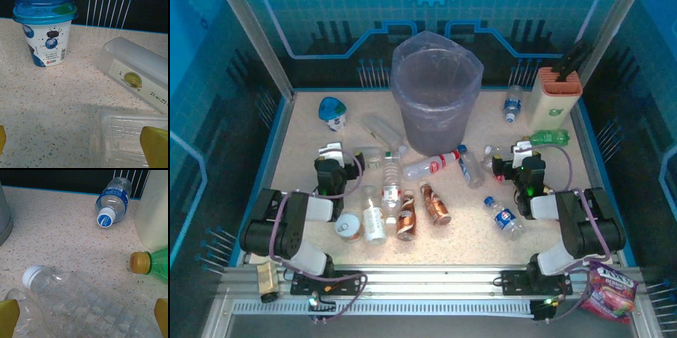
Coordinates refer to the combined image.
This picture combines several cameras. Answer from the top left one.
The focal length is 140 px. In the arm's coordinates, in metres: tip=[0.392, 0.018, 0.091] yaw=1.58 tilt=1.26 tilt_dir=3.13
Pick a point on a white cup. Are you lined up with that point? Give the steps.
White cup: at (46, 35)
Spot straight below the gripper: (67, 165)
Gap right in the image ≈ -0.041 m
Gap up in the image ≈ 0.156 m
Image right, in the arm's axes = (cos(yaw), sin(yaw)) = (cos(1.58), sin(1.58)) = (-0.009, 1.000)
Image up, in the arm's axes = (-sin(yaw), cos(yaw)) = (-1.000, -0.009)
Move = gap right × image right + gap up × image up = -0.041 × (-0.009, 1.000) + 0.156 × (-1.000, -0.009) = (-0.156, -0.042) m
Target = tip + move = (0.392, 0.018) + (-0.156, -0.042) = (0.236, -0.024) m
Distance to move = √((-0.156)² + (-0.042)²) = 0.162 m
Lined up (within 0.02 m)? 0.162 ≥ 0.02, so no
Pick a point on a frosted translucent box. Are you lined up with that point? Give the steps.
Frosted translucent box: at (140, 73)
Spot straight below the gripper: (67, 165)
Gap right in the image ≈ 0.099 m
Gap up in the image ≈ 0.107 m
Image right, in the arm's axes = (cos(yaw), sin(yaw)) = (cos(1.58), sin(1.58)) = (-0.009, 1.000)
Image up, in the arm's axes = (-sin(yaw), cos(yaw)) = (-1.000, -0.009)
Move = gap right × image right + gap up × image up = 0.099 × (-0.009, 1.000) + 0.107 × (-1.000, -0.009) = (-0.108, 0.098) m
Target = tip + move = (0.392, 0.018) + (-0.108, 0.098) = (0.284, 0.116) m
Distance to move = √((-0.108)² + 0.098²) = 0.146 m
Lined up (within 0.02 m)? 0.146 ≥ 0.02, so no
